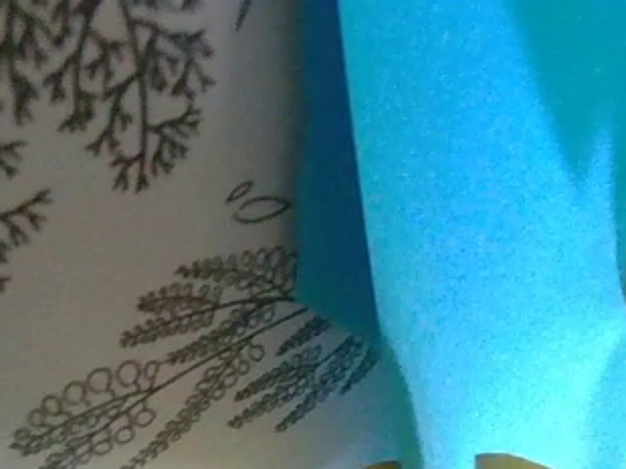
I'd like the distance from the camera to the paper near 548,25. 0.091 m
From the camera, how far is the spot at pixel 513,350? 0.119 m
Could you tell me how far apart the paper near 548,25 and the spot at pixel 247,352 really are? 0.052 m
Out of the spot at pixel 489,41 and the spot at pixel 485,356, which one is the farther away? the spot at pixel 485,356
